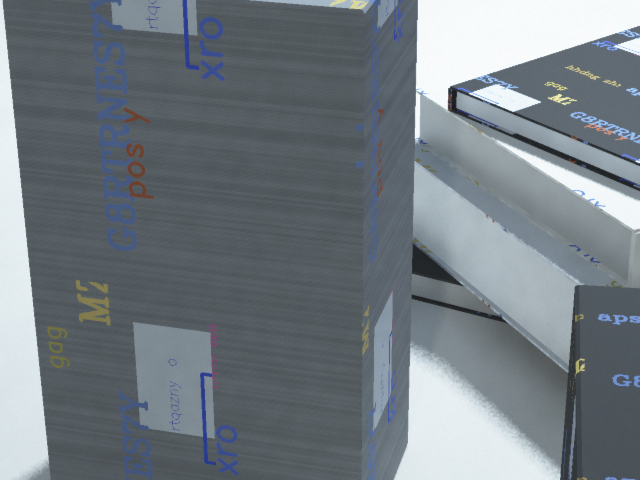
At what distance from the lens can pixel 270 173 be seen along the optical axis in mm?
395

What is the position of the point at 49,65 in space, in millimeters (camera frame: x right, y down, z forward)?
(-68, -44, 398)

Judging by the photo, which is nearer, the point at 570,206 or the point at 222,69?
the point at 222,69

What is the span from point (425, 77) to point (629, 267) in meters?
0.31

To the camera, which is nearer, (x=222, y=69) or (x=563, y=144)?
(x=222, y=69)

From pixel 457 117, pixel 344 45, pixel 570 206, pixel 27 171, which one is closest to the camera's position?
pixel 344 45

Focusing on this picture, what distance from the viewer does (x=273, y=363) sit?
0.42 m

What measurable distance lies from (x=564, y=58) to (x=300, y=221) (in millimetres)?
220

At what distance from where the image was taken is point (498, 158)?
54.7 cm

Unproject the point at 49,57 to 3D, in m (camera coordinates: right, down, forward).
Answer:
(-0.068, -0.046, 0.397)

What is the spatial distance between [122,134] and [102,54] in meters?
0.02

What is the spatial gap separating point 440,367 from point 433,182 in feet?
0.24

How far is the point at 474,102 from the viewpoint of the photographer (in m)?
0.56

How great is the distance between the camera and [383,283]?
0.43 m

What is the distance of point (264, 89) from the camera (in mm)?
385

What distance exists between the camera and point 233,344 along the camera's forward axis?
0.42 m

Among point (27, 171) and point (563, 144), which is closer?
point (27, 171)

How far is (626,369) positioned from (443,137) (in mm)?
296

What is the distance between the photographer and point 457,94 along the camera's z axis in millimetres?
564

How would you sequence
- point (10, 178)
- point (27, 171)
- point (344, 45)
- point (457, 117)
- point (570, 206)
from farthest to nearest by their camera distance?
point (10, 178) > point (457, 117) > point (570, 206) > point (27, 171) > point (344, 45)

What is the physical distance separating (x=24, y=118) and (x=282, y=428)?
10.8 centimetres

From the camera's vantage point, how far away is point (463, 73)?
0.79m

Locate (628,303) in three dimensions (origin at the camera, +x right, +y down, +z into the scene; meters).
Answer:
(0.061, 0.013, 0.311)
